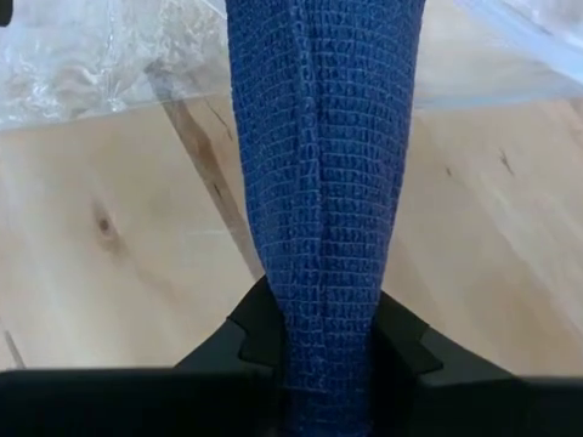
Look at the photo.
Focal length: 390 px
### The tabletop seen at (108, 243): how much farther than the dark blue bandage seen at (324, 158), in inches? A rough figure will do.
About 4 inches

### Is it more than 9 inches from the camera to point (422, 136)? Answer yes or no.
No

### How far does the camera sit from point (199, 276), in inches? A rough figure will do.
About 6 inches

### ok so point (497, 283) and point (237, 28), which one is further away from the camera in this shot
Point (497, 283)

